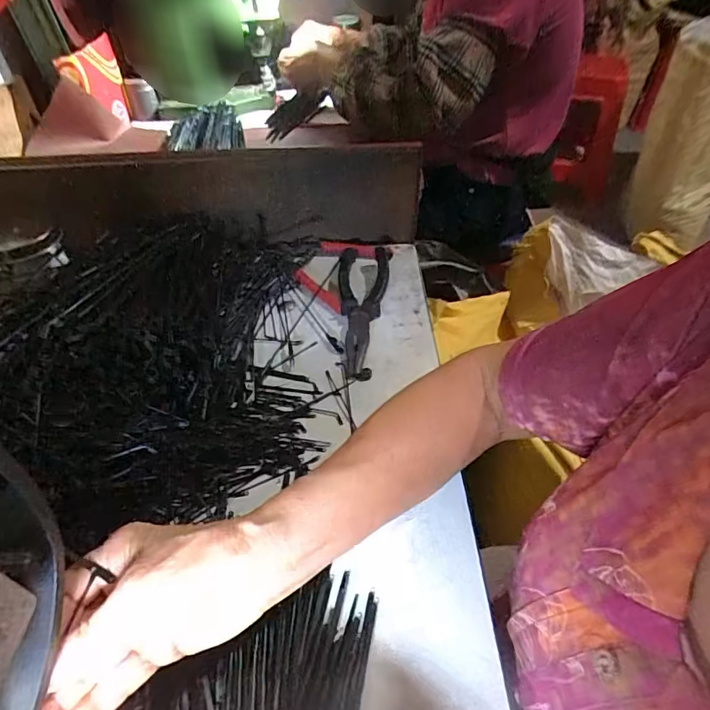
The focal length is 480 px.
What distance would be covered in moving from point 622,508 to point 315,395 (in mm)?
262

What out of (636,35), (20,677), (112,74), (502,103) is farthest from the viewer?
(636,35)

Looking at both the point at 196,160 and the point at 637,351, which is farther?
the point at 196,160

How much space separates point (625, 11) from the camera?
202.3 centimetres

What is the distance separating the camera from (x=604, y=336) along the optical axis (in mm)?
268

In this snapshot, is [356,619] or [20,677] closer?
[20,677]

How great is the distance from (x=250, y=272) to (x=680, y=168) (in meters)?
1.64

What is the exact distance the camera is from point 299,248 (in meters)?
0.58

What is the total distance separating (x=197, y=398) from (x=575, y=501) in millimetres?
290

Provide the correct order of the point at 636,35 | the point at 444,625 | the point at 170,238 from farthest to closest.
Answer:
the point at 636,35 > the point at 170,238 > the point at 444,625

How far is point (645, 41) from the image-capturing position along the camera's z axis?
218.8cm

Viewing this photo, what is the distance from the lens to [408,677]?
0.28 m

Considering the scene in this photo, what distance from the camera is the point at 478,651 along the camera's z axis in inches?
11.24

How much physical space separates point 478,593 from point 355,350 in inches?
9.17

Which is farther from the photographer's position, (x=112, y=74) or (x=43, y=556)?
(x=112, y=74)

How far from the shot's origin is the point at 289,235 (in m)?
0.58

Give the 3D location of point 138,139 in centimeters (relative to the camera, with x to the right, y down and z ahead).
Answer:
(-38.0, -37.7, 84.7)

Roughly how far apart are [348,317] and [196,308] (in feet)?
0.47

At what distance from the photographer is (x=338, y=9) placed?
129.7cm

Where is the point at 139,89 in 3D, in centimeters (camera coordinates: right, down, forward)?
(-38.4, -47.5, 86.4)

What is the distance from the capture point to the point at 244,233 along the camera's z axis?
0.57 metres

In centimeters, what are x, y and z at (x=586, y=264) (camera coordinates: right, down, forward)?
(37.6, -14.6, 78.4)

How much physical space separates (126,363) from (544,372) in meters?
0.31
